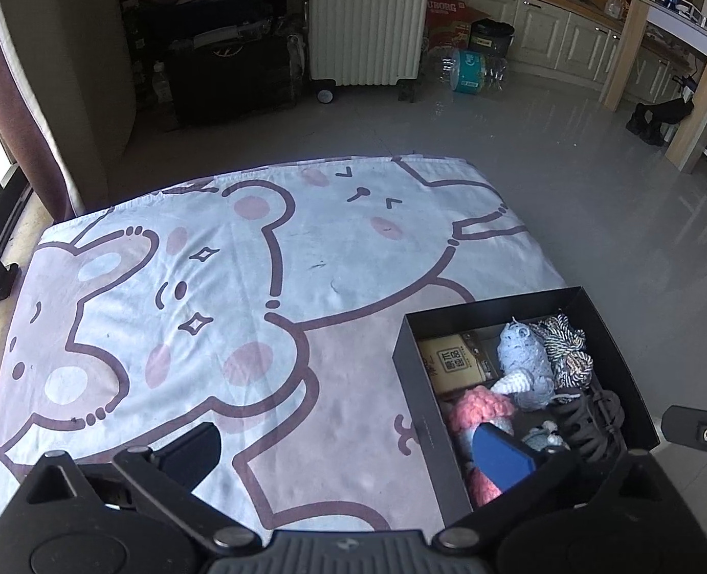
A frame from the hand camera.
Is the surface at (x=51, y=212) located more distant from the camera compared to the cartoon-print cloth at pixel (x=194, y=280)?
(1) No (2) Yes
(2)
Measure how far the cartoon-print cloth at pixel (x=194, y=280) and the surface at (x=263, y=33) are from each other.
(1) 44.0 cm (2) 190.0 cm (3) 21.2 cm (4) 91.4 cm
(4)
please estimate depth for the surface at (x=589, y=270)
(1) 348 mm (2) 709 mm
(2)
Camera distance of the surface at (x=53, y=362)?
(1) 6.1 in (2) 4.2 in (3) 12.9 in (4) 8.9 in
(3)
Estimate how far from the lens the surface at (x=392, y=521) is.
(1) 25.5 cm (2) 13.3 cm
(1)
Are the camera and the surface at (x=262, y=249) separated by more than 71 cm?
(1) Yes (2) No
(2)
